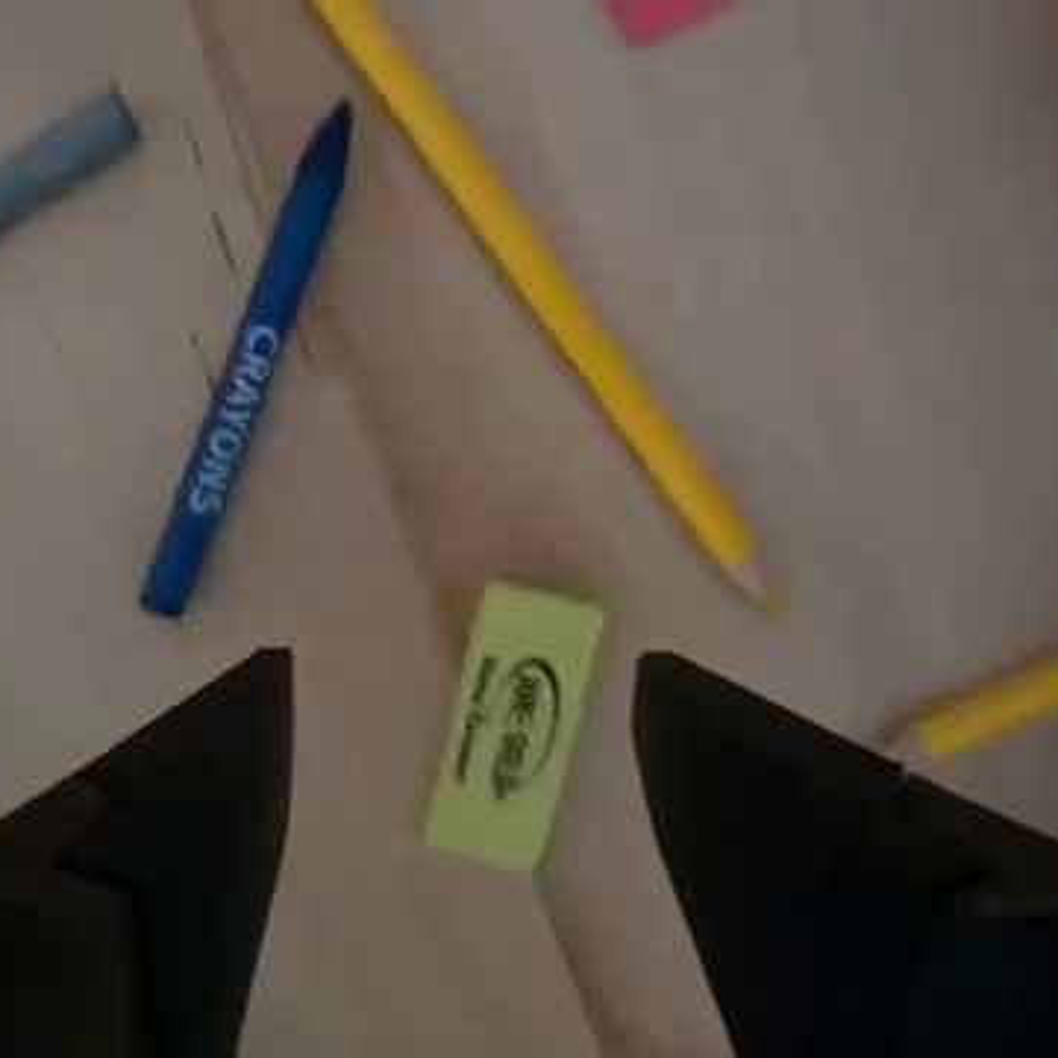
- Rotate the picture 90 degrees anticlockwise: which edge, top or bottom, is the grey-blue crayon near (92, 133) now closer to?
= bottom
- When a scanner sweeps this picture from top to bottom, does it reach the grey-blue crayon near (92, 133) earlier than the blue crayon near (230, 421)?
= yes
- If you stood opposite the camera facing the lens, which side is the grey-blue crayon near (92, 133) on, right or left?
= right
